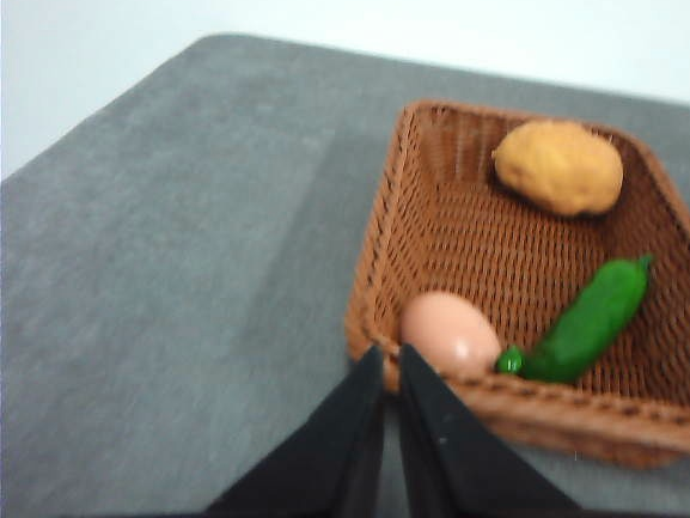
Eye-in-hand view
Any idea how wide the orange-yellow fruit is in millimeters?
94 millimeters
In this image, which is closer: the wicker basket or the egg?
the egg
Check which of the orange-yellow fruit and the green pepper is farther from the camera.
the orange-yellow fruit
